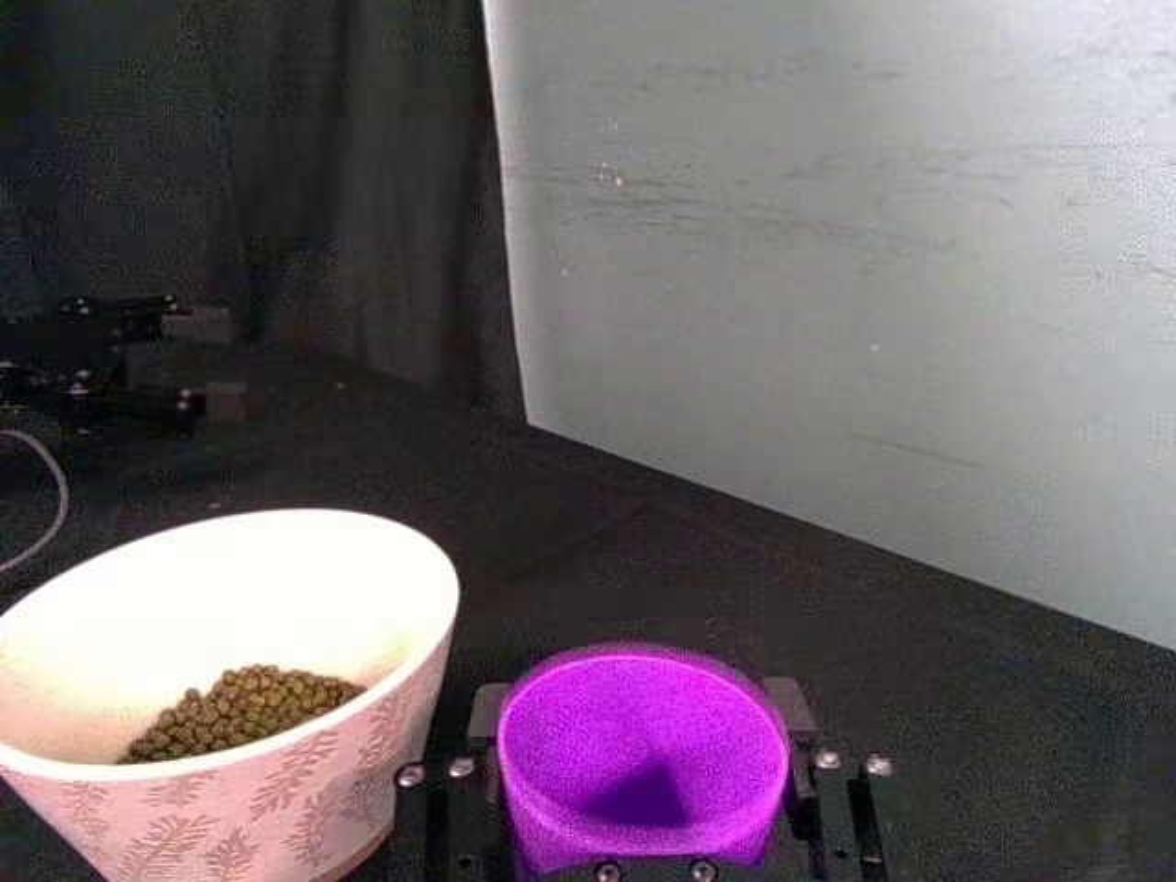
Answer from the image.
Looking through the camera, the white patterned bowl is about 23.1 cm away.
